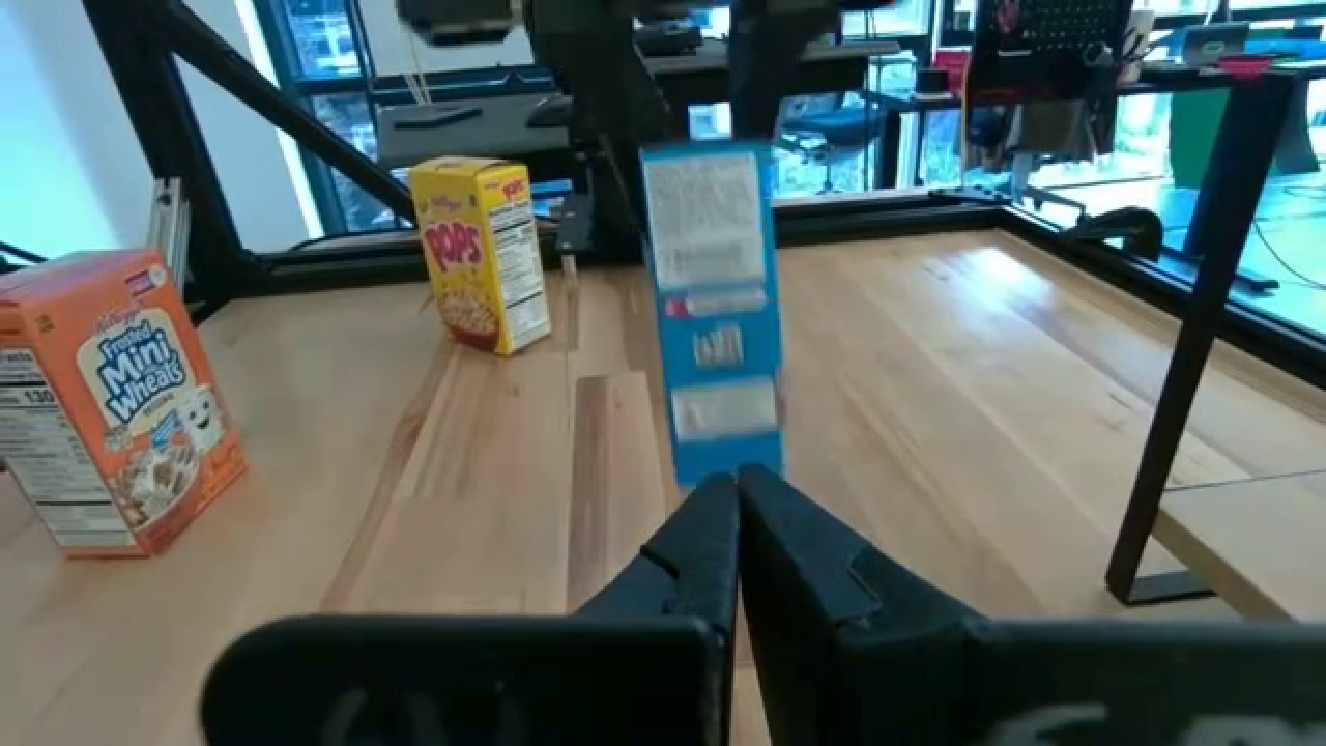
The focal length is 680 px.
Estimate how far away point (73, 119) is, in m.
2.118
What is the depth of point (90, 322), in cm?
26.9
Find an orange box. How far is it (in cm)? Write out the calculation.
Pixel: (121, 454)
Opposite edges: (47, 264), (160, 550)
Size in pixels = √((160 − 47)² + (550 − 264)²) = 308 px
Actual size ≈ 13.0 cm
Depth = focal length × actual size / size in pixels = 680 × 13.0 / 308 = 28.7 cm
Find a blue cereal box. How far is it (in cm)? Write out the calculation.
Pixel: (707, 177)
Opposite edges: (658, 315), (778, 308)
Size in pixels = √((778 − 658)² + (315 − 308)²) = 120 px
Actual size ≈ 4.2 cm
Depth = focal length × actual size / size in pixels = 680 × 4.2 / 120 = 23.8 cm
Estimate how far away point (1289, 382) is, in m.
0.375
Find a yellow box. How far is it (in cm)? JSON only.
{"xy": [471, 189], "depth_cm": 41.3}
